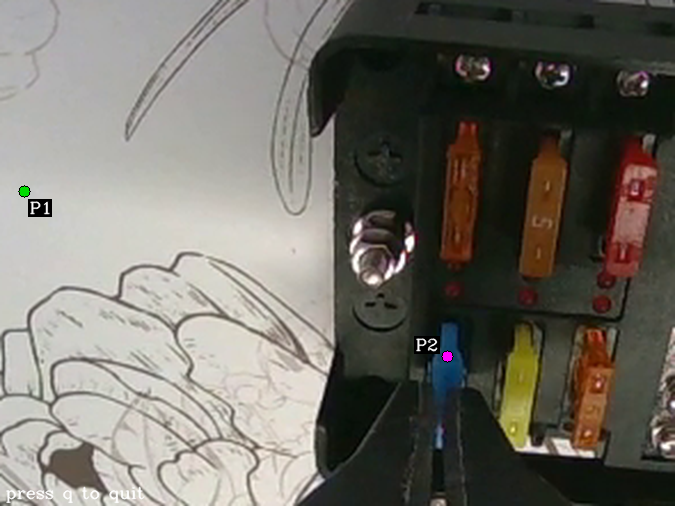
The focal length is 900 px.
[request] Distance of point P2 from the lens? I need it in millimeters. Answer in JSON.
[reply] {"value_mm": 153}
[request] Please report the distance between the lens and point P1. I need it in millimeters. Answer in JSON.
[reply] {"value_mm": 185}
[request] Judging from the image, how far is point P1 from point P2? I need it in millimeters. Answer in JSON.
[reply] {"value_mm": 91}
